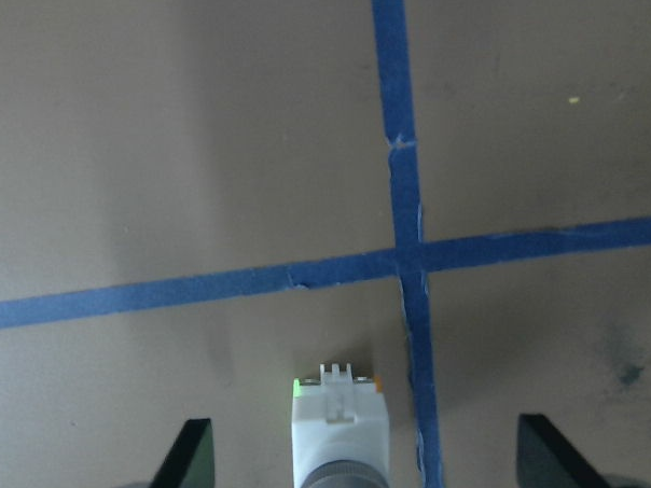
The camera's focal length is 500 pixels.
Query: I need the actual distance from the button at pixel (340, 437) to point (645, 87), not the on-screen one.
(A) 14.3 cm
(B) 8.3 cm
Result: (A)
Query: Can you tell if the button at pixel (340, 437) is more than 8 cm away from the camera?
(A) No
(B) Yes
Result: (B)
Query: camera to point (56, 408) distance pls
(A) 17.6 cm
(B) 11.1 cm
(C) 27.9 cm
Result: (A)
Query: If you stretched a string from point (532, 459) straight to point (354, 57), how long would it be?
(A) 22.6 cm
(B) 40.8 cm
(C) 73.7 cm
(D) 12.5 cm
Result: (D)
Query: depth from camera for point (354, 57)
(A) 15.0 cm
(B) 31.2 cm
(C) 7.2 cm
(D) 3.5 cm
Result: (A)
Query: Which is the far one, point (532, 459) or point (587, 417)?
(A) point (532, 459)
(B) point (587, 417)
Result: (B)
